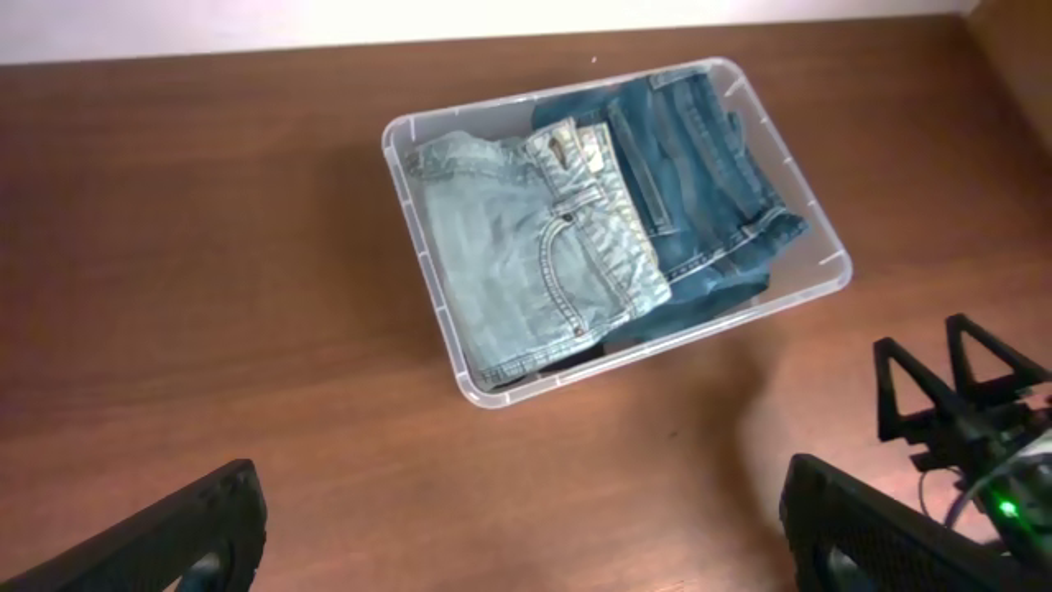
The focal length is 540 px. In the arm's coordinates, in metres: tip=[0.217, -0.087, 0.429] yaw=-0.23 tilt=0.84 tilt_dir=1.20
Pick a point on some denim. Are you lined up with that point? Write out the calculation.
Denim: pixel (546, 260)
Spot straight below the gripper: (451, 500)
Gap right in the image ≈ 0.068 m
Gap up in the image ≈ 0.199 m
Image right, in the arm's axes = (cos(yaw), sin(yaw)) = (cos(-0.23), sin(-0.23)) = (0.974, -0.228)
Image up, in the arm's axes = (-sin(yaw), cos(yaw)) = (0.228, 0.974)
Move = gap right · image right + gap up · image up = 0.068 · (0.974, -0.228) + 0.199 · (0.228, 0.974) = (0.112, 0.178) m
New position = tip + move = (0.217, -0.087) + (0.112, 0.178) = (0.329, 0.091) m
Distance to move = √(0.112² + 0.178²) = 0.210 m
Lined up (within 0.02 m)? 0.210 ≥ 0.02, so no
